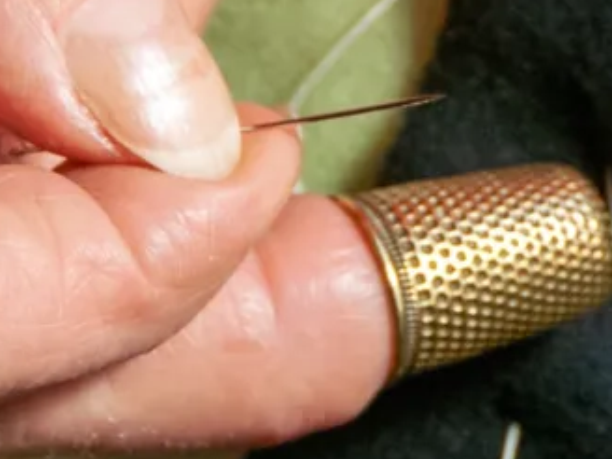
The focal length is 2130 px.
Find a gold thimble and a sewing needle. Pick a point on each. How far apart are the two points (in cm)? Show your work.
Gold thimble: at (487, 258), depth ≈ 21.0 cm
Sewing needle: at (349, 112), depth ≈ 19.3 cm
Difference across the image ≈ 1.9 cm
Depth difference = 21.0 − 19.3 = 1.7 cm
Distance = √(difference across the image² + depth difference²) = √(1.9² + 1.7²) = 2.5 cm
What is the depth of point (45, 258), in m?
0.174
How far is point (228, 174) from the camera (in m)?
0.184
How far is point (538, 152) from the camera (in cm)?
22.3
